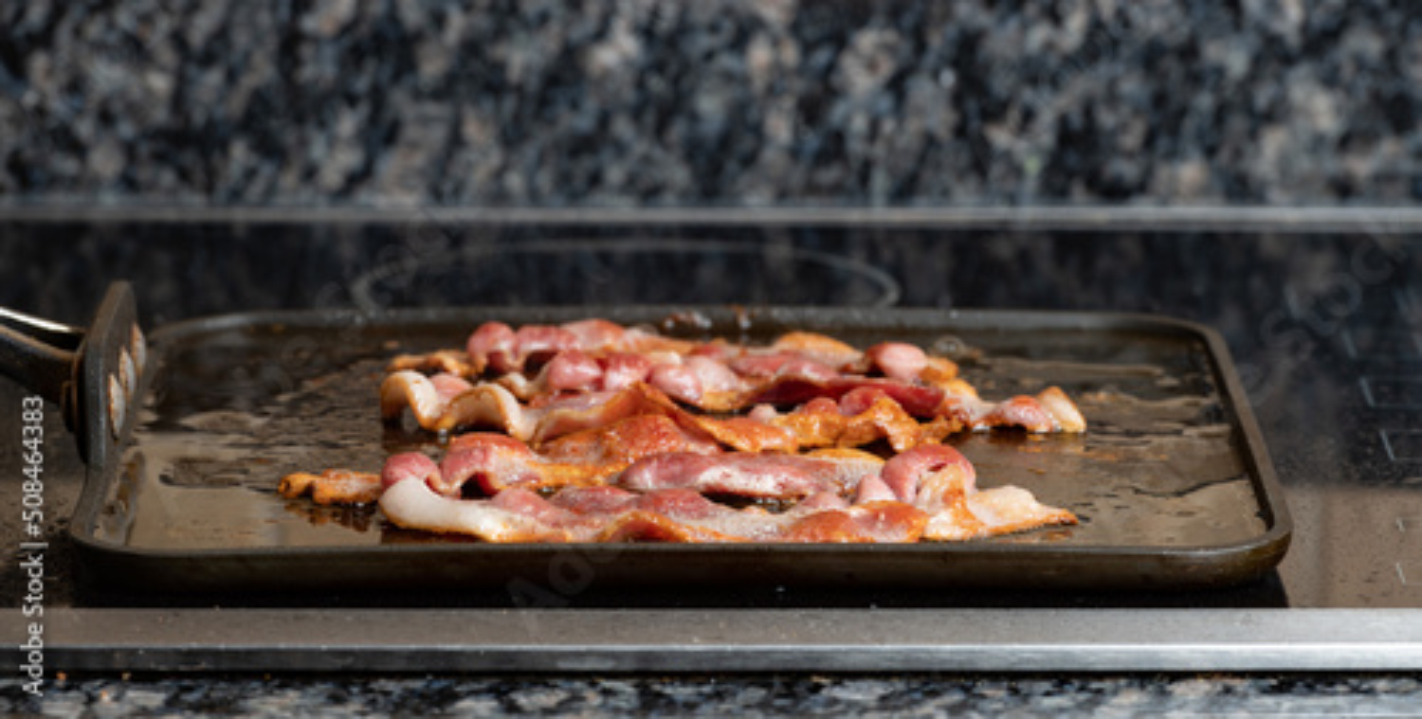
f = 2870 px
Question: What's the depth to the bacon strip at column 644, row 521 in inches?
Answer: 24.2 in

